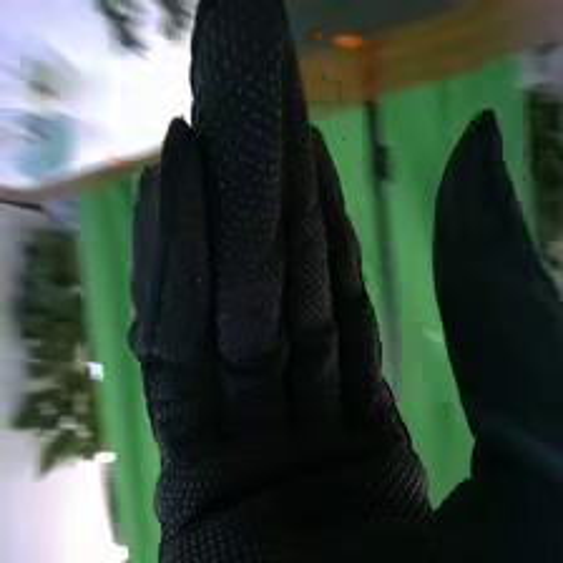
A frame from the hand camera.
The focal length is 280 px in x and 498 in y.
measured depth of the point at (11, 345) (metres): 2.4
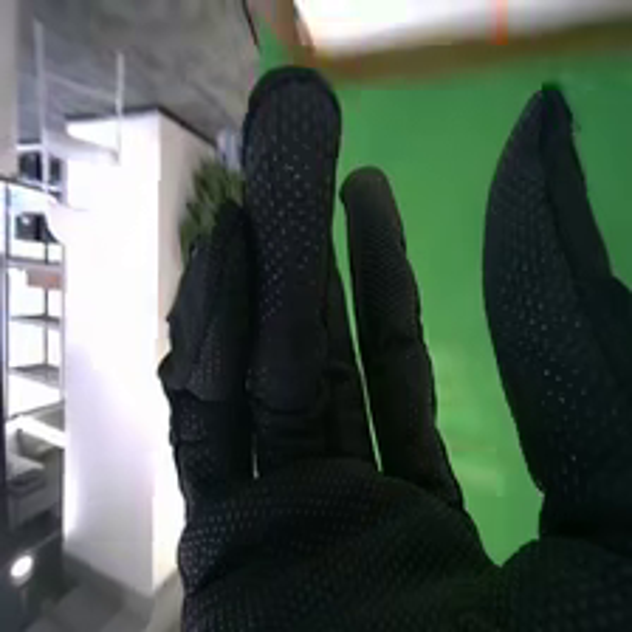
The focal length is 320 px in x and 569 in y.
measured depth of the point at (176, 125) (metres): 2.8
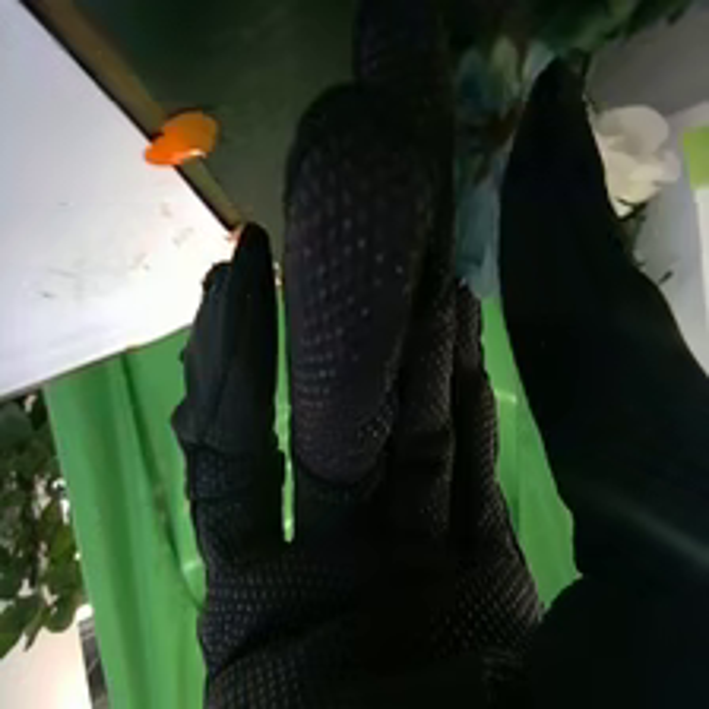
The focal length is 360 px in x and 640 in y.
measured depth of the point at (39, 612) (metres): 2.4
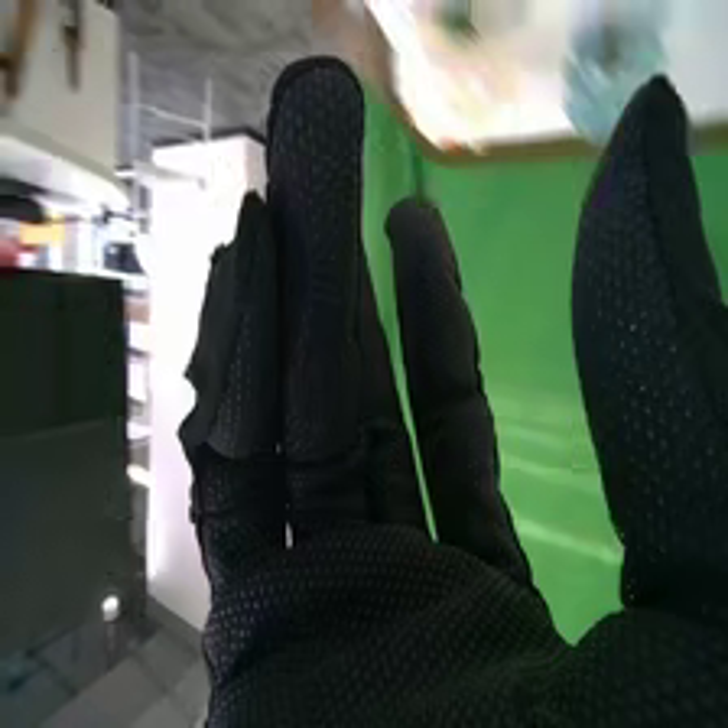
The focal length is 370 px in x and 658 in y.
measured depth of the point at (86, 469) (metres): 0.7
